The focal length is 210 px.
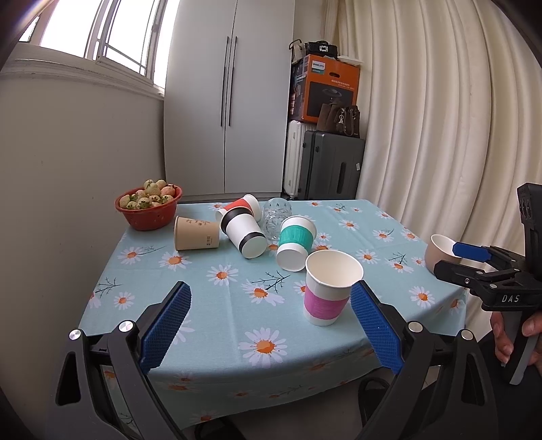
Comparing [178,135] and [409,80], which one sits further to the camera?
[178,135]

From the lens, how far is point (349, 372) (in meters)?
0.311

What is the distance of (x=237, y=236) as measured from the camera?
1.265 ft

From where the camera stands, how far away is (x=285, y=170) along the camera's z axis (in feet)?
5.854

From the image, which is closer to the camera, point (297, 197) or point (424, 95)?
point (424, 95)

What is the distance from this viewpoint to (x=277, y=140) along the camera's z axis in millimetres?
1634

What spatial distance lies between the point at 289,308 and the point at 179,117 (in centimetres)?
161.4

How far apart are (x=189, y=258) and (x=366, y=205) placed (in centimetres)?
60.9

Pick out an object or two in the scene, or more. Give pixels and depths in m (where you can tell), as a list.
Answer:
- tan mug [440, 252]: 0.332 m
- pink-banded paper cup [328, 292]: 0.224 m
- daisy tablecloth [217, 305]: 0.290 m
- kraft cup [196, 234]: 0.377 m
- curtain [440, 118]
- green-banded cup [295, 242]: 0.356 m

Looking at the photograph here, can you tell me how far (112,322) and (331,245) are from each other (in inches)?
17.87

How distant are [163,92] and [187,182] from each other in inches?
31.89

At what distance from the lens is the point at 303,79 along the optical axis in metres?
1.236

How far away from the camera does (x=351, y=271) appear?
9.91 inches

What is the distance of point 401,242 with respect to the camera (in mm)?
485

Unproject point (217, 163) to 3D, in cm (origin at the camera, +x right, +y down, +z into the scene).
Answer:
(-44.6, -51.1, 161.3)

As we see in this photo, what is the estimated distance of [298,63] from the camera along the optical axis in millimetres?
1249

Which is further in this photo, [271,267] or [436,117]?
[436,117]

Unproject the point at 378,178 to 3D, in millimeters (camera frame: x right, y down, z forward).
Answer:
(707, -318, 1241)
